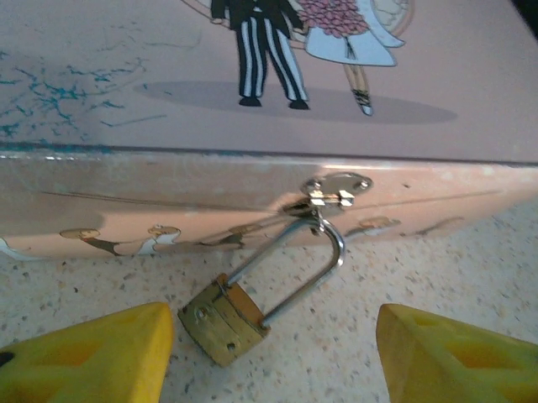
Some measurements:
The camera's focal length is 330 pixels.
The straight-line distance between the gripper tips and the brass padlock at <223, 322> is 4.1 centimeters.
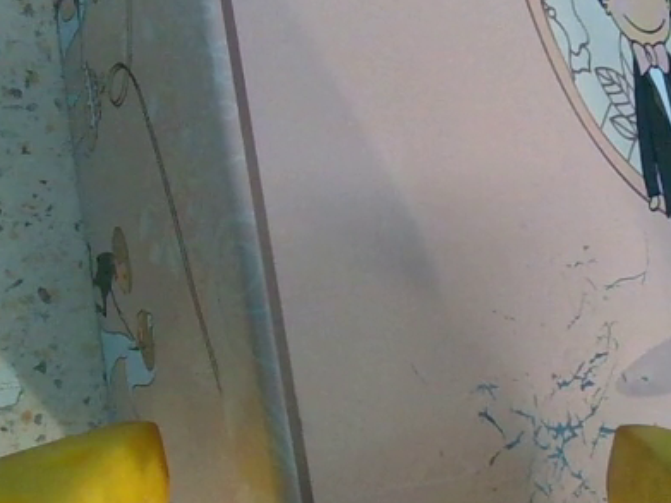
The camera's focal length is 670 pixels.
The straight-line distance between the gripper tips and the pink box at <411, 148> is 4.5 centimeters.
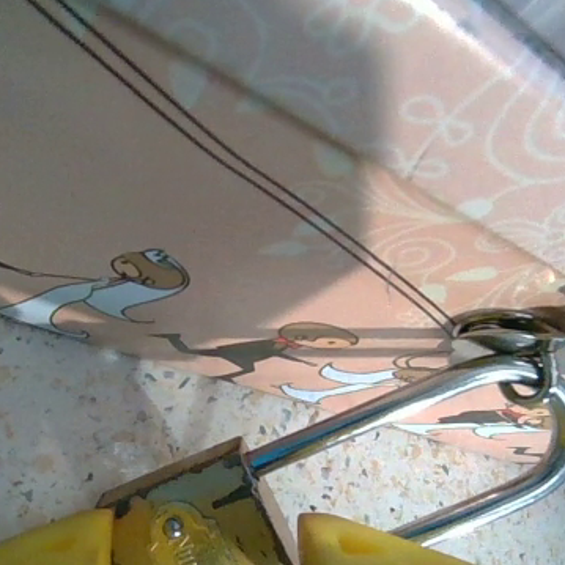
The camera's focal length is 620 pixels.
The straight-line distance between the gripper tips and the pink box at <166, 134> is 6.3 centimeters.
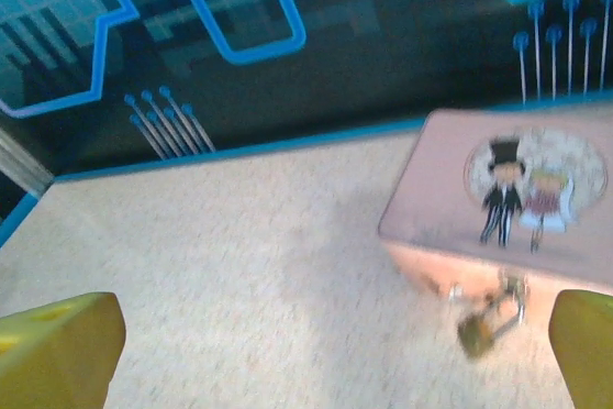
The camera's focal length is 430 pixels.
The straight-line distance between the gripper tips and the padlock at <483, 331> is 31.9 centimeters.
